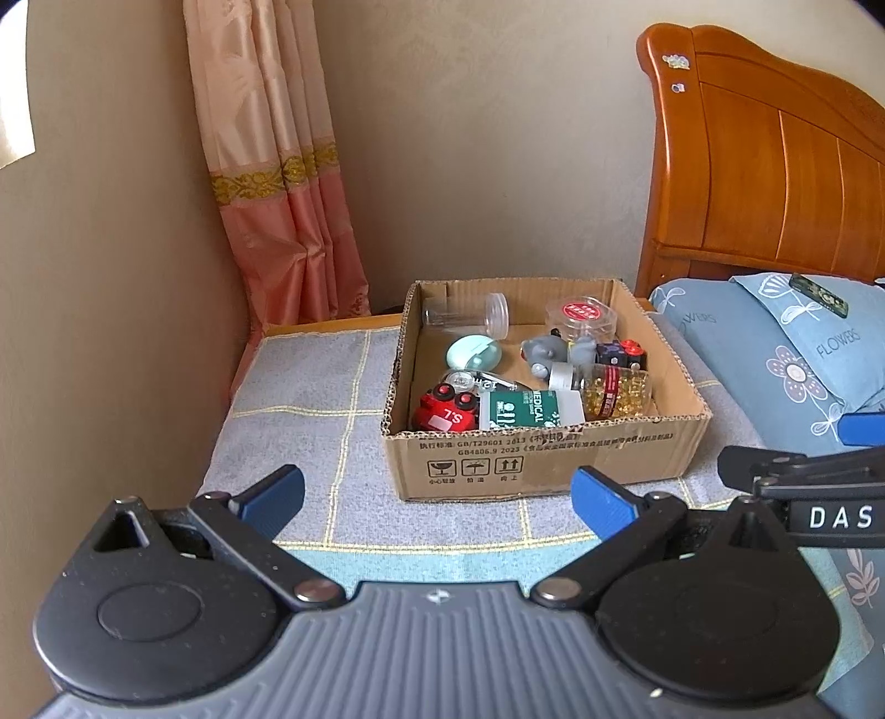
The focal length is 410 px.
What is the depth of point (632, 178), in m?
0.868
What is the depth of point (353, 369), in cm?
46.3
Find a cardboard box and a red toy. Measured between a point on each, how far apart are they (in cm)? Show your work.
Cardboard box: at (511, 463), depth ≈ 28.9 cm
Red toy: at (447, 410), depth ≈ 33.9 cm
Difference across the image ≈ 5.7 cm
Depth difference = 33.9 − 28.9 = 5.0 cm
Distance = √(difference across the image² + depth difference²) = √(5.7² + 5.0²) = 7.6 cm
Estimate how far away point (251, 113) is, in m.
0.507
